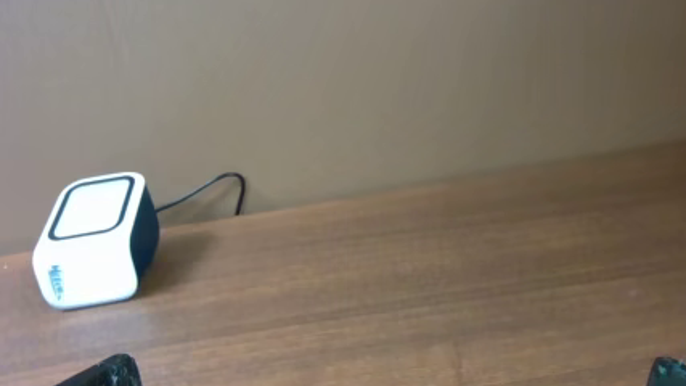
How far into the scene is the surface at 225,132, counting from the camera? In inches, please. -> The surface at 225,132 sits about 24.6 inches away.
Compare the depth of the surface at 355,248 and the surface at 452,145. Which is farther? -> The surface at 452,145.
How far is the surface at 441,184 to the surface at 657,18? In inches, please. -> I'd say 12.6 inches.
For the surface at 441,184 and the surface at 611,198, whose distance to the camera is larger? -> I think the surface at 441,184.
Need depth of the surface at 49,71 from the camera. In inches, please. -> Estimated at 23.5 inches.
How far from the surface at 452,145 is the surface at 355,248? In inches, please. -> Estimated: 7.7 inches.
